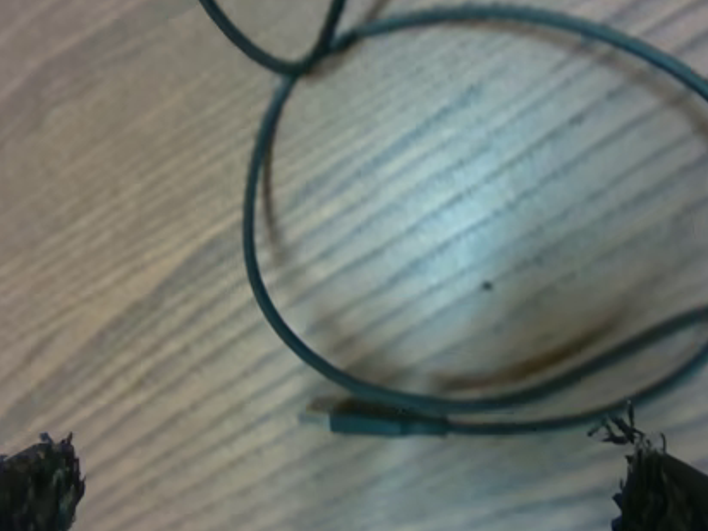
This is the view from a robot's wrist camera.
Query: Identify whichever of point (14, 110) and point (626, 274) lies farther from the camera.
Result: point (14, 110)
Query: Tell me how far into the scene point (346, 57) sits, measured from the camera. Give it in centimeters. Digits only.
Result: 19.4
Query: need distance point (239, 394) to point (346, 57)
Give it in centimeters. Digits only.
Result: 12.6
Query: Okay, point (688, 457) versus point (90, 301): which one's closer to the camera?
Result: point (688, 457)
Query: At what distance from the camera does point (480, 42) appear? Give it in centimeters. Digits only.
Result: 18.1
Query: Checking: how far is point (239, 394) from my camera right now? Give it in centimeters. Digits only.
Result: 20.5
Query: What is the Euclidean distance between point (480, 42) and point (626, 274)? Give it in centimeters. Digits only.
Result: 8.7
